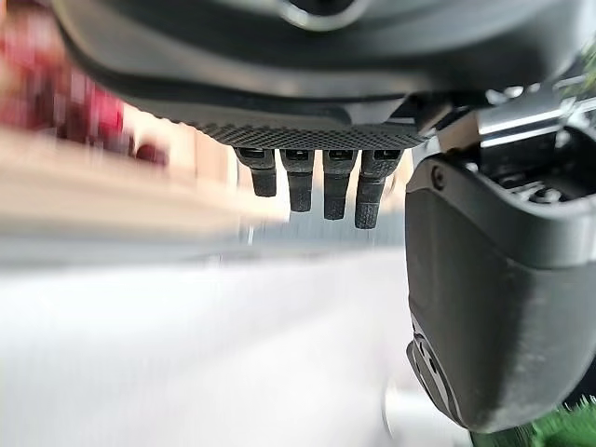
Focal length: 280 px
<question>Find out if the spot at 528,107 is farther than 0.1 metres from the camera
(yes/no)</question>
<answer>No</answer>
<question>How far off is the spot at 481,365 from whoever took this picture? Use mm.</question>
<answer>Around 68 millimetres.</answer>
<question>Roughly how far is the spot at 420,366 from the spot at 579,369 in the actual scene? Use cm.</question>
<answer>Looks like 5.3 centimetres.</answer>
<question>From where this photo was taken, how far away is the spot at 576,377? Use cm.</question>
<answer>Maybe 6.5 centimetres.</answer>
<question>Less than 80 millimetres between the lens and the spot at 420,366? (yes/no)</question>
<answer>No</answer>
